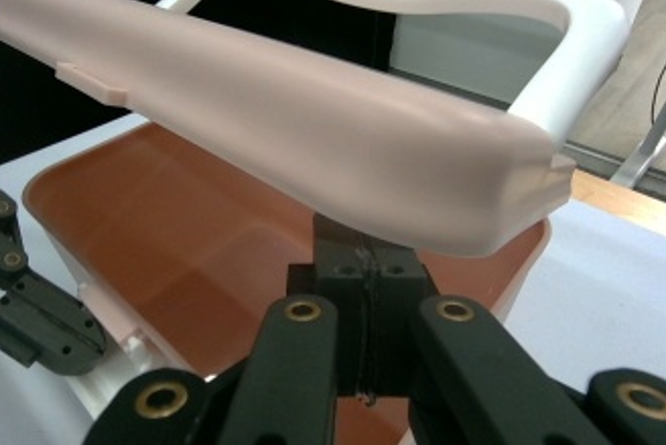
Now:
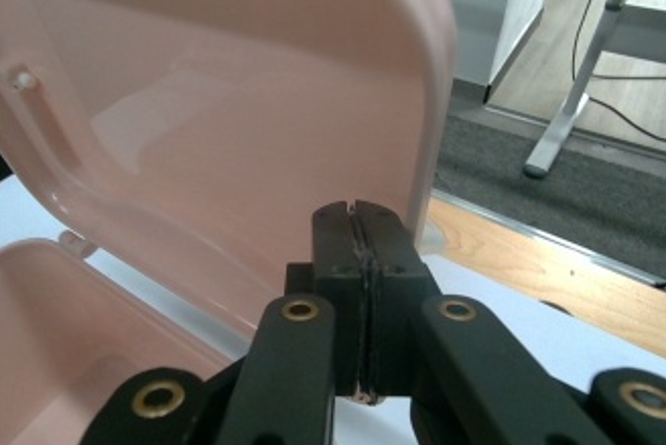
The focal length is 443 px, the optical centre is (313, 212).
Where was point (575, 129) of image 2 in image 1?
[651, 169]
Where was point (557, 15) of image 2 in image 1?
[635, 63]
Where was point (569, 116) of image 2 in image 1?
[646, 156]
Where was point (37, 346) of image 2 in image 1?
[217, 192]
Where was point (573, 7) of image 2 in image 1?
[653, 57]
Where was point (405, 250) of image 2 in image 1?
on the gripper
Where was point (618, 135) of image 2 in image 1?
out of view
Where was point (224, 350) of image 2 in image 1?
hidden
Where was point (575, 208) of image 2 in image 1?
hidden
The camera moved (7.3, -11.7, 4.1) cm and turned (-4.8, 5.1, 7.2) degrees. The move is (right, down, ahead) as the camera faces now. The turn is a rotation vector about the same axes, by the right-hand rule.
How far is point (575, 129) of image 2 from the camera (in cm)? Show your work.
Match in image 1: (651, 169)
Lens distortion: small
Without the rotation = (651, 169) rotated by (4.8, -5.1, -7.2) degrees = (587, 97)
Shift in y = 97 - 129 = -32 px
Pixels from centre = 97 - 212 = -115 px
Depth = (focal length × move down - pixels from centre × move ahead) / shift = (443 × (-11.7) - (-115) × 4.1) / (-32) = (-5183.1 - (-471.5)) / (-32) = -4711.6 / (-32) = 147.2 cm
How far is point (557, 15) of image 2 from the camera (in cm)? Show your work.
Match in image 1: (635, 63)
Lens distortion: small
Without the rotation = (635, 63) rotated by (4.8, -5.1, -7.2) degrees = (566, -6)
Shift in y = -6 - 15 = -21 px
Pixels from centre = -6 - 212 = -218 px
Depth = (focal length × move down - pixels from centre × move ahead) / shift = (443 × (-11.7) - (-218) × 4.1) / (-21) = (-5183.1 - (-893.8)) / (-21) = -4289.3 / (-21) = 204.3 cm
